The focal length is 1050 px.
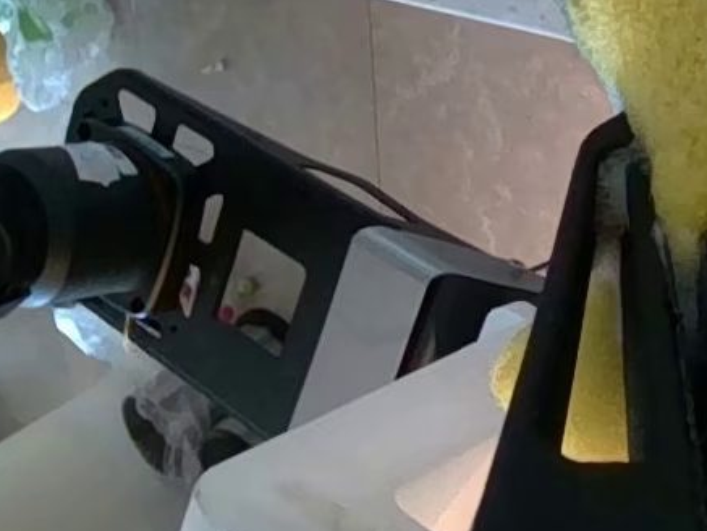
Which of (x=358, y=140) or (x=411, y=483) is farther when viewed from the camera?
(x=358, y=140)

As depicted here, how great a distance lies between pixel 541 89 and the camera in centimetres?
148.2

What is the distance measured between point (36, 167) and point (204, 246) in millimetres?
100

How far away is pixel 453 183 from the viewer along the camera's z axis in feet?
5.44

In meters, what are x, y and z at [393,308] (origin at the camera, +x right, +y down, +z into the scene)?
(0.022, 0.021, 0.539)

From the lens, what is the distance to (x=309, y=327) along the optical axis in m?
0.58

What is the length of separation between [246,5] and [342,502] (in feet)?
5.28

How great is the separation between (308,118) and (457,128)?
324mm

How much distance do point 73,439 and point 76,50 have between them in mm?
728

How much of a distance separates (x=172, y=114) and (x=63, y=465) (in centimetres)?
153.6

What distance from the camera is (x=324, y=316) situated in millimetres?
573

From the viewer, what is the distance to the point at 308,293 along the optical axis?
0.58 metres

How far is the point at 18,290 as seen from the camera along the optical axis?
0.57m

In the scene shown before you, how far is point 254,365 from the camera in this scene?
610 millimetres

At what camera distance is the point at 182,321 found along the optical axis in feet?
2.11

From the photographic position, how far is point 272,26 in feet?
5.96

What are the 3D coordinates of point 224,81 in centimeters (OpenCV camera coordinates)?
(-22.6, -33.3, 195.0)

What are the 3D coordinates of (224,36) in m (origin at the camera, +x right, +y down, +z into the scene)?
(-0.223, -0.407, 1.908)

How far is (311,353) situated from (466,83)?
106.1 centimetres
